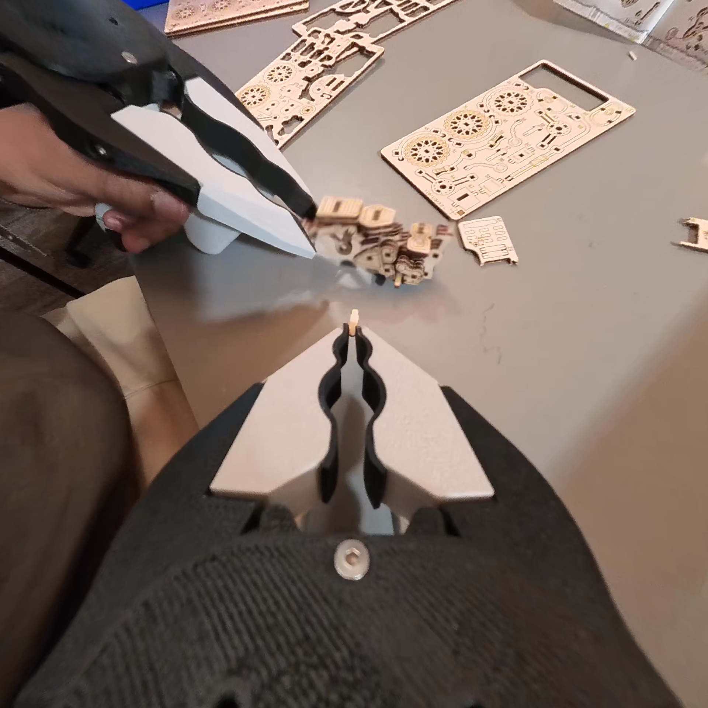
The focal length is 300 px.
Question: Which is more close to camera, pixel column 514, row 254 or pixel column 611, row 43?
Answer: Pixel column 514, row 254

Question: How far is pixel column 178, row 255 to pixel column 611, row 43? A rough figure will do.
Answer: 40 centimeters

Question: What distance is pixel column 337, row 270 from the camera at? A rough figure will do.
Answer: 20 centimeters

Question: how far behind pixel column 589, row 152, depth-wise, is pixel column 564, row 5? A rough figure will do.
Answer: 5 centimeters

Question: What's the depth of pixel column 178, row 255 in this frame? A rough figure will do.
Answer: 22 centimeters

